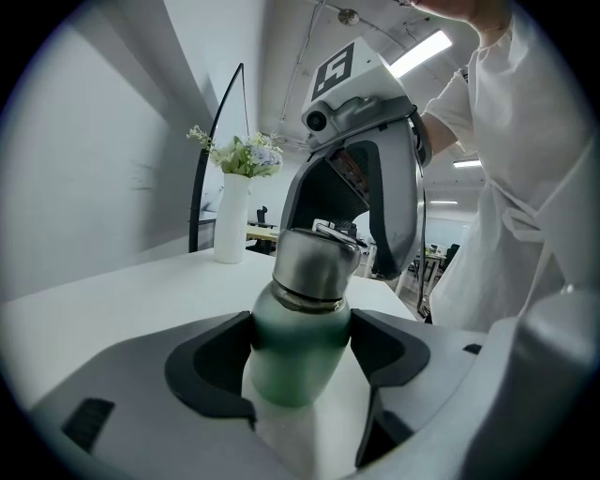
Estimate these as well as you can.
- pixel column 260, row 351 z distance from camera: 9 centimetres
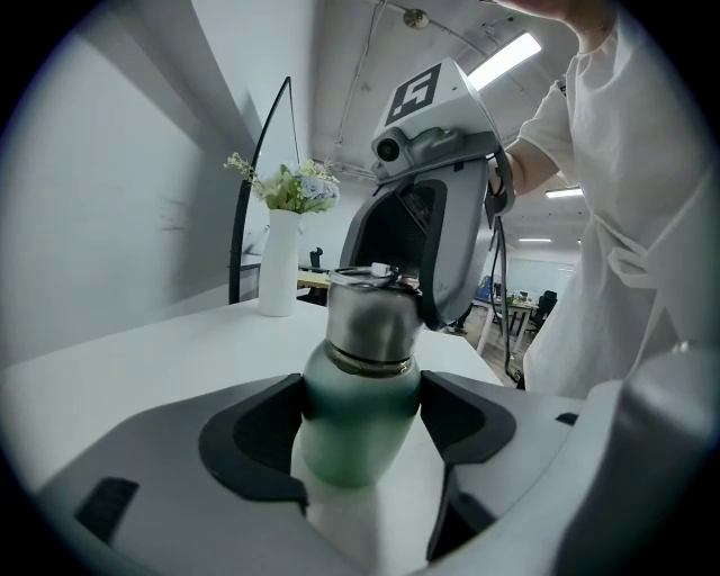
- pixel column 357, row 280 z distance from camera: 8 centimetres
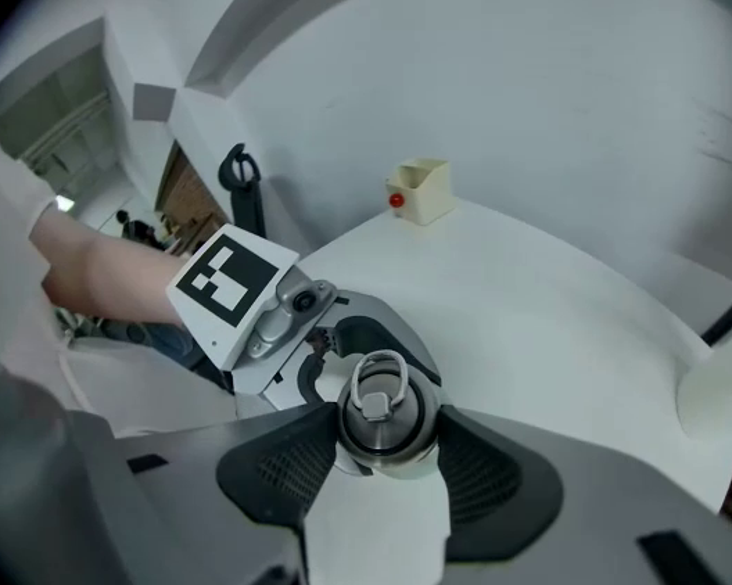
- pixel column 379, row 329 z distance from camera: 17 centimetres
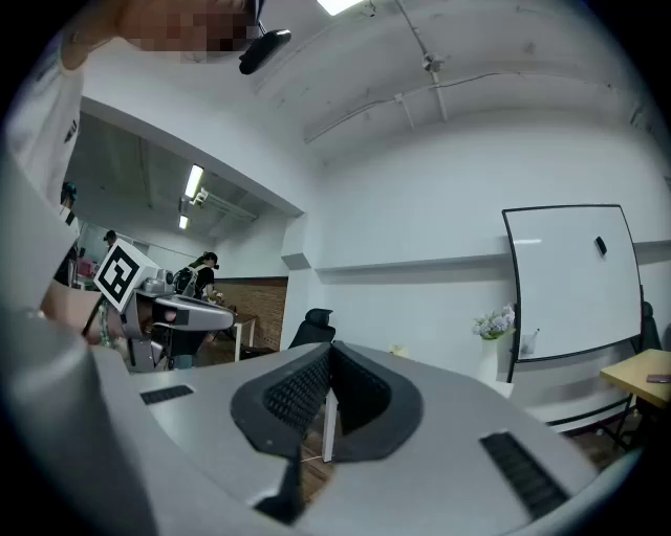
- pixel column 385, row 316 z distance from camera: 134 centimetres
